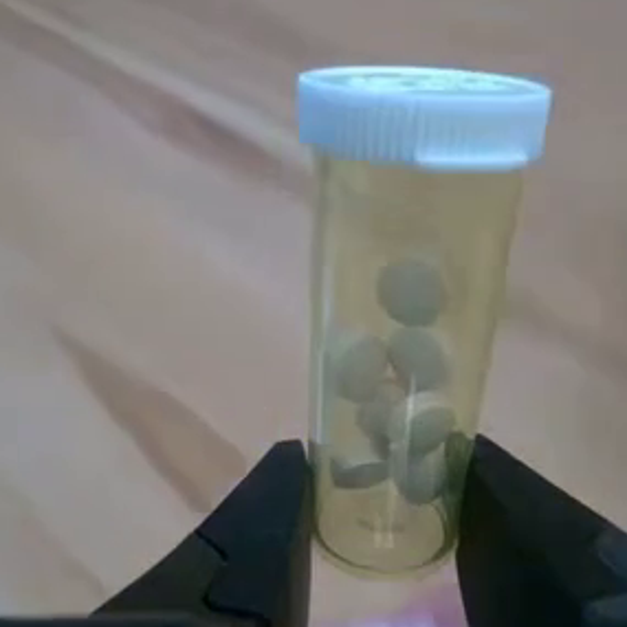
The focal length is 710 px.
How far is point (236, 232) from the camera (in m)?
0.250
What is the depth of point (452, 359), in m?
0.088
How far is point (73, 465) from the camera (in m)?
0.284
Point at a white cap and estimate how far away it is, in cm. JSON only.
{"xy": [443, 122], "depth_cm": 7.1}
